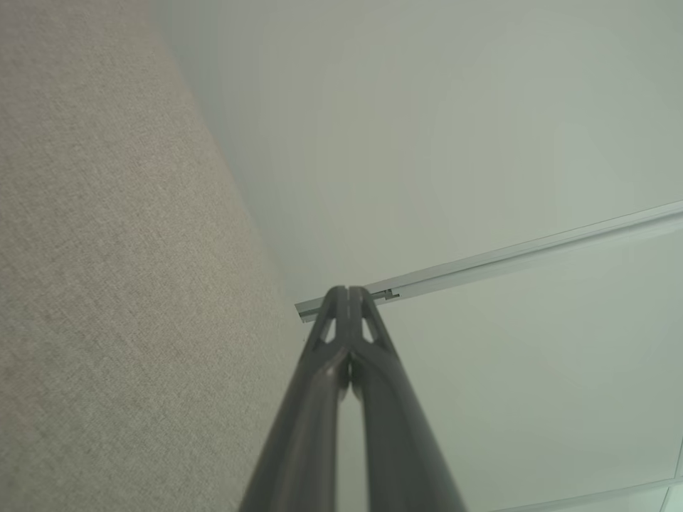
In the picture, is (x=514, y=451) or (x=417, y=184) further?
(x=514, y=451)

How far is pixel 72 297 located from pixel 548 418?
1193mm

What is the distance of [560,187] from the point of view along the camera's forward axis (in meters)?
0.70

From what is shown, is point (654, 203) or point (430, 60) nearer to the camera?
point (430, 60)

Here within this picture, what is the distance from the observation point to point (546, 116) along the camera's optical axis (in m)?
0.65

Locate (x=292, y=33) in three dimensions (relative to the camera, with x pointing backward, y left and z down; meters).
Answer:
(-0.614, 0.083, -0.387)

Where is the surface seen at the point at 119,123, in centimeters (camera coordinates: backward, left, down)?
(-25.4, 15.8, -9.5)

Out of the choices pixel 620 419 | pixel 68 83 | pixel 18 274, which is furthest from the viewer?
pixel 620 419

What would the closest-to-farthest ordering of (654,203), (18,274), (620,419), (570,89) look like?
(18,274) < (570,89) < (654,203) < (620,419)

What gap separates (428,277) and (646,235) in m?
0.48

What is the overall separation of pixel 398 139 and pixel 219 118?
13.56 inches

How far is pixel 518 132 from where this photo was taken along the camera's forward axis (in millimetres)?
669

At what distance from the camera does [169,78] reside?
36.0cm

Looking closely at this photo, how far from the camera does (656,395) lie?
928 mm

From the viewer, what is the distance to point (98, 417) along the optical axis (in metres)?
0.17

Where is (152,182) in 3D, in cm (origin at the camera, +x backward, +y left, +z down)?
(-26.9, 14.2, -5.6)

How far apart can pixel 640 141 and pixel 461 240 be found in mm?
391

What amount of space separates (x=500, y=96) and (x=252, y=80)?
0.46m

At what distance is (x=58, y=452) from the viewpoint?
149mm

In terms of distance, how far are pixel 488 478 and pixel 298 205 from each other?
3.602ft

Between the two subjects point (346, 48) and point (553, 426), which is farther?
point (553, 426)

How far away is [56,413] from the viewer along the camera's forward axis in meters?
0.15

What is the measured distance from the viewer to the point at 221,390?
0.869ft
